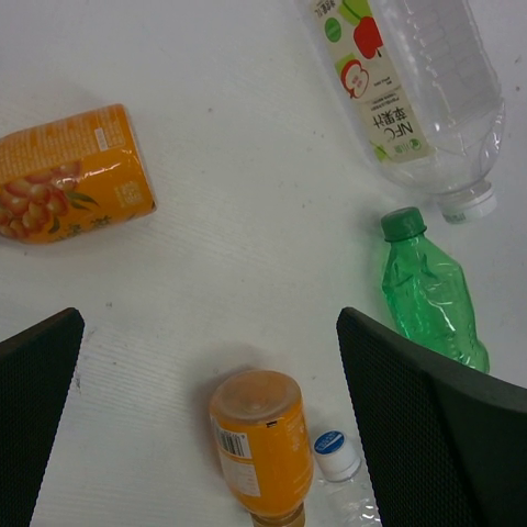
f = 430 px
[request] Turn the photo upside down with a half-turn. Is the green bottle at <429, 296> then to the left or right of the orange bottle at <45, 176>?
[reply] left
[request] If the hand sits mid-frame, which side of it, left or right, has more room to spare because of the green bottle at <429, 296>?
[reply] left
